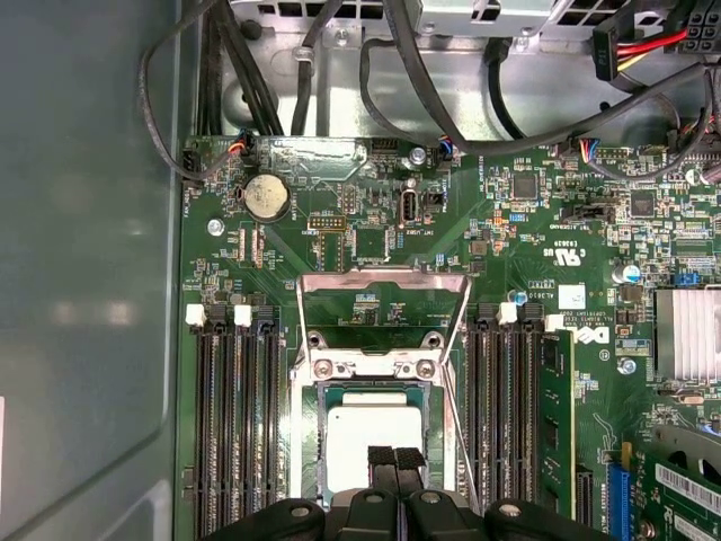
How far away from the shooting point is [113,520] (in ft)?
0.51

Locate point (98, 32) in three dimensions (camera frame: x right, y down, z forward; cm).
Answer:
(-8.5, -7.9, 14.3)

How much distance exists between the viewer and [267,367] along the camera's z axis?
0.20 metres

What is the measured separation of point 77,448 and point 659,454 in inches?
8.48

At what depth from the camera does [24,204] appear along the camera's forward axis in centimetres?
11.0

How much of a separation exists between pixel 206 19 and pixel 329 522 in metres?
0.23

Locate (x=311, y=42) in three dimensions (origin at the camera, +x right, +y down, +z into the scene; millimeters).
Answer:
(-25, -118, 224)

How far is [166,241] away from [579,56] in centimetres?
22.9

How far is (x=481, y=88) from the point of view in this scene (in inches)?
9.00

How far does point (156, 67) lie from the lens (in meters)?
0.18

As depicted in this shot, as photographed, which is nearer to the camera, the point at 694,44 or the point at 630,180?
the point at 694,44

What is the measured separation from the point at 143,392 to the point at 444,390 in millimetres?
129

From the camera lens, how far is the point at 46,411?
0.12m

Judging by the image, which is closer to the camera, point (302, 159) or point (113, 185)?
point (113, 185)

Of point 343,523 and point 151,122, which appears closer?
point 343,523

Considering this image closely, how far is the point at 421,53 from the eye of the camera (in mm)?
231

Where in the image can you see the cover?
[341, 281]

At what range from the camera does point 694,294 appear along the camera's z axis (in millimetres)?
203
